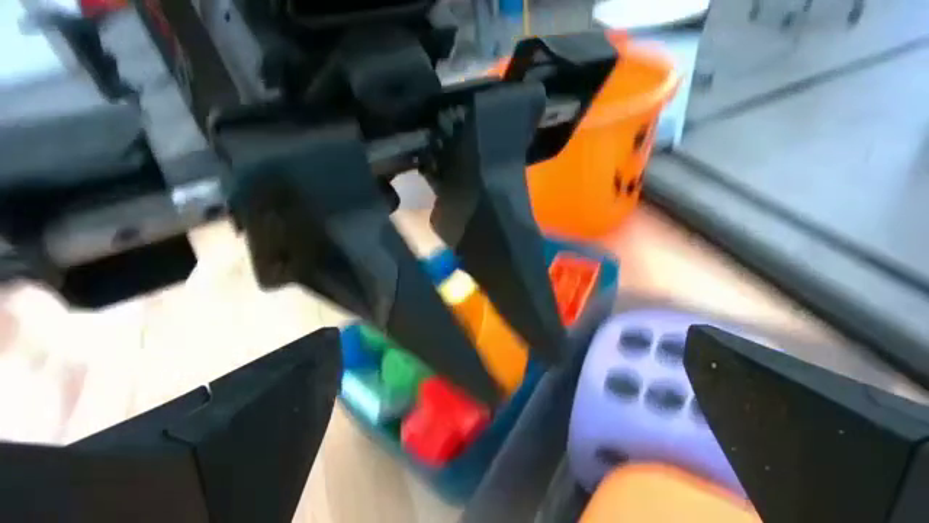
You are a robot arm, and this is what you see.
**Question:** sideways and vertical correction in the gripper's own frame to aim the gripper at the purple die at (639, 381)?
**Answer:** Right: 7.0 cm, down: 7.3 cm

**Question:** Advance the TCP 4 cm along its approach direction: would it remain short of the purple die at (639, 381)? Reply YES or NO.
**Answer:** YES

